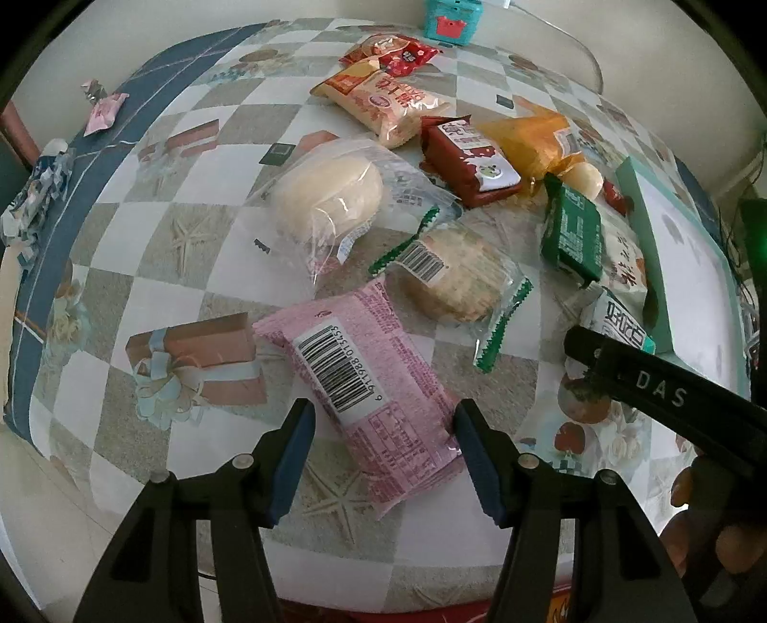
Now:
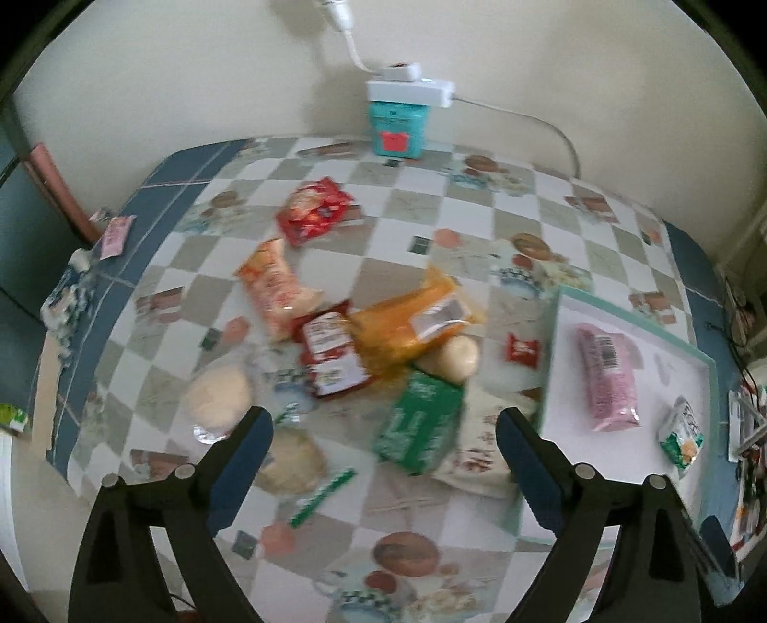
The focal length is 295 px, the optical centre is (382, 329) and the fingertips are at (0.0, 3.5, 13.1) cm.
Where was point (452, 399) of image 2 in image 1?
[595, 213]
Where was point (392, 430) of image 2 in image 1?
[565, 230]
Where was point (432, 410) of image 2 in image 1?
[586, 219]
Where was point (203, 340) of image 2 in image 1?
[264, 156]
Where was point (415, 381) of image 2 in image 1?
[566, 189]
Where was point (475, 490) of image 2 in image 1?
[627, 308]
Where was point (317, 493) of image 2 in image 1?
[500, 314]
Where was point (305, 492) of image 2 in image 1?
[490, 311]
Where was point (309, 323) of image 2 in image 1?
[439, 125]
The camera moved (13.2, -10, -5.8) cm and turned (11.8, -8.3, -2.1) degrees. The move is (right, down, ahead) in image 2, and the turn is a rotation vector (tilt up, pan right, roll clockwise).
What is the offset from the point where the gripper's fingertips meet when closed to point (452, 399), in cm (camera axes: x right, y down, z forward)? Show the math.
In image 1: (595, 213)
Lens distortion: too large to triangulate
Depth ≈ 21.2 cm
Right of the camera ≈ 5.3 cm
Down from the camera ≈ 5.2 cm
Offset = (right, down, depth) - fingertips = (5.3, 5.2, 21.2) - (0.0, 3.5, 13.1) = (5.3, 1.7, 8.1) cm
Between the fingers? no
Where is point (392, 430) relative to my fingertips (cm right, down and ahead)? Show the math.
In image 1: (565, 230)
Lens distortion: too large to triangulate
Depth ≈ 20.3 cm
Right of the camera ≈ 0.8 cm
Down from the camera ≈ 7.2 cm
Offset = (right, down, depth) - fingertips = (0.8, 7.2, 20.3) - (0.0, 3.5, 13.1) = (0.8, 3.7, 7.2) cm
Between the fingers? no
